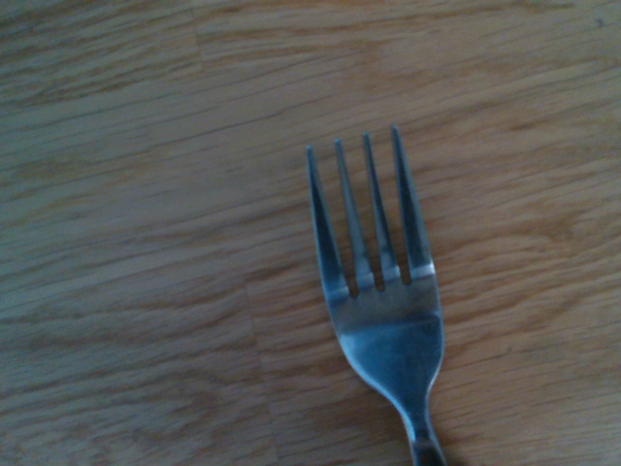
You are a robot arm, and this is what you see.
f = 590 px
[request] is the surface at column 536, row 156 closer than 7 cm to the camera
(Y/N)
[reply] N.
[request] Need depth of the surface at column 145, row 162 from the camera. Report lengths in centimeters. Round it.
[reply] 15 cm.
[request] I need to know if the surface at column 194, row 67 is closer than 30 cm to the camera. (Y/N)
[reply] Y.
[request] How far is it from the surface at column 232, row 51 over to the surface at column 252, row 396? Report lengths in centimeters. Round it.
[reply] 9 cm.
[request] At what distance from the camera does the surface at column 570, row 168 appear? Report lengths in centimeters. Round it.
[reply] 15 cm.
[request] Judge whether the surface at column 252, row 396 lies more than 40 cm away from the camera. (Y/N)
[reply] N.
